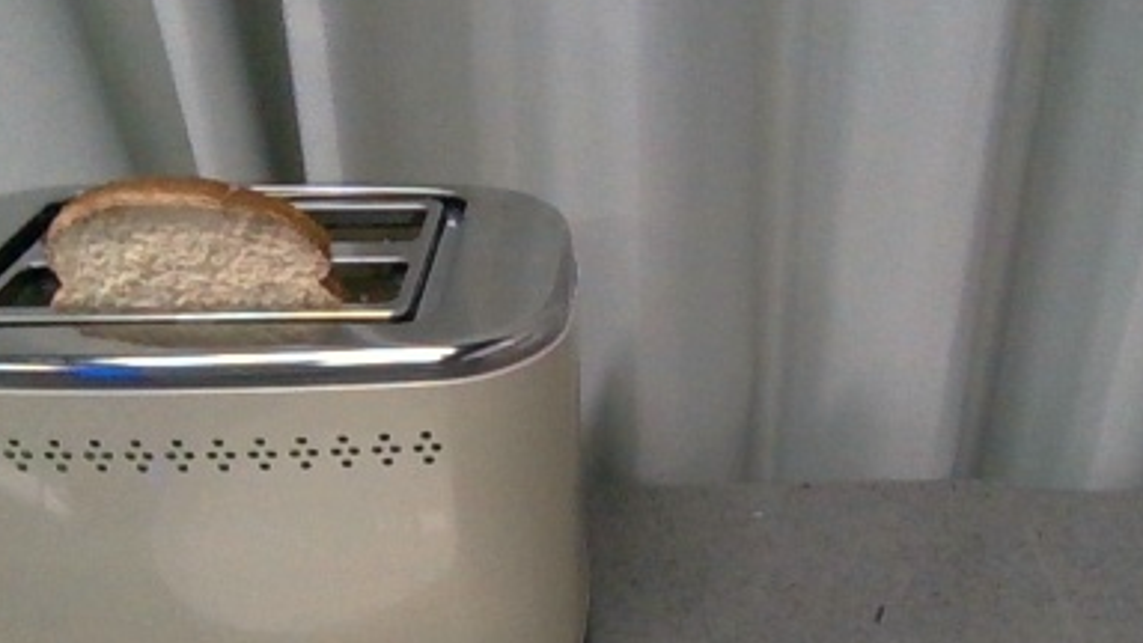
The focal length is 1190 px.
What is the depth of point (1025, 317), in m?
0.637
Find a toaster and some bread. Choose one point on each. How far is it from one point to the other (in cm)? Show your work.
Toaster: pixel (221, 531), depth ≈ 40.6 cm
Bread: pixel (168, 242), depth ≈ 38.6 cm
Offset across the image ≈ 9.6 cm
Depth offset = 40.6 - 38.6 = 2.0 cm
Distance = √(offset across the image² + depth offset²) = √(9.6² + 2.0²) = 9.8 cm
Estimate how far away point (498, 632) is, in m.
0.445
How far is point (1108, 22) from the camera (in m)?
0.551
